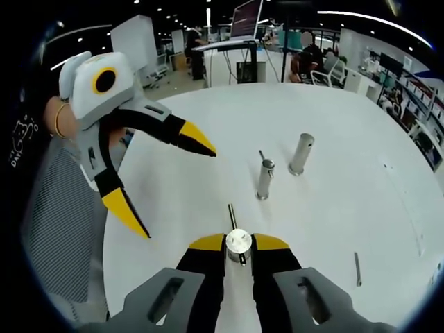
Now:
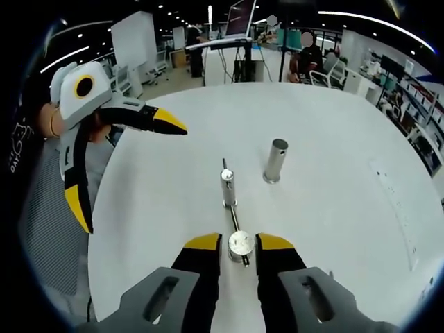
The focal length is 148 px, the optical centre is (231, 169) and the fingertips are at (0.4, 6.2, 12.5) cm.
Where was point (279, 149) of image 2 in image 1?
[307, 142]
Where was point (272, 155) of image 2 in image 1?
[299, 147]
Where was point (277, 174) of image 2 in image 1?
[301, 166]
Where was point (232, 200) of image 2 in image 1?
[266, 190]
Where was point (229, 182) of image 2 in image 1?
[271, 171]
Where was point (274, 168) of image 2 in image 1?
[299, 160]
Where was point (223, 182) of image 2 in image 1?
[263, 171]
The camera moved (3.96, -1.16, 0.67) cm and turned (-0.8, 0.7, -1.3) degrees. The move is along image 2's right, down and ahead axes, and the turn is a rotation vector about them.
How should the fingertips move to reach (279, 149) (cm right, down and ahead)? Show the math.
Same point in image 1: (307, 142)
Lens distortion: too large to triangulate
Depth ~ 16.1 cm
Right of the camera ~ 5.5 cm
Down from the camera ~ -2.3 cm
Offset = (right, down, depth) - fingertips = (5.5, -2.3, 16.1) - (0.4, 6.2, 12.5) = (5.1, -8.5, 3.6) cm
Would the fingertips close on that exact spot? no
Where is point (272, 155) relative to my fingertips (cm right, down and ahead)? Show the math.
Same point in image 1: (299, 147)
Lens distortion: too large to triangulate
Depth ~ 17.6 cm
Right of the camera = (x - centre x) * depth / focal length = (272 - 231) * 17.6 / 148 = 4.9 cm
Down from the camera = (y - centre y) * depth / focal length = (155 - 169) * 17.6 / 148 = -1.7 cm
Offset = (right, down, depth) - fingertips = (4.9, -1.7, 17.6) - (0.4, 6.2, 12.5) = (4.5, -7.9, 5.1) cm
Would the fingertips close on that exact spot? no
